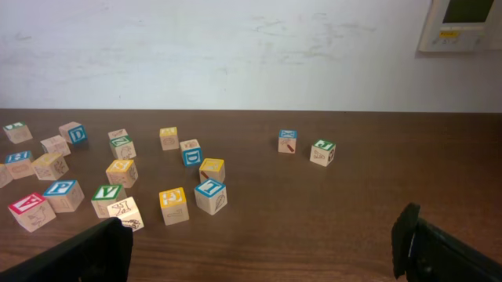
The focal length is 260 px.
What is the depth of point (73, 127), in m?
0.497
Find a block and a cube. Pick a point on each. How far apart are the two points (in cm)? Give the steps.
Block: at (32, 211), depth ≈ 30.7 cm
Cube: at (173, 200), depth ≈ 31.4 cm
Offset in the image plane ≈ 17.2 cm
Depth offset = 31.4 − 30.7 = 0.7 cm
Distance = √(offset in the image plane² + depth offset²) = √(17.2² + 0.7²) = 17.2 cm
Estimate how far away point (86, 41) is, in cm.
57.5
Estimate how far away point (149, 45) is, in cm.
57.3
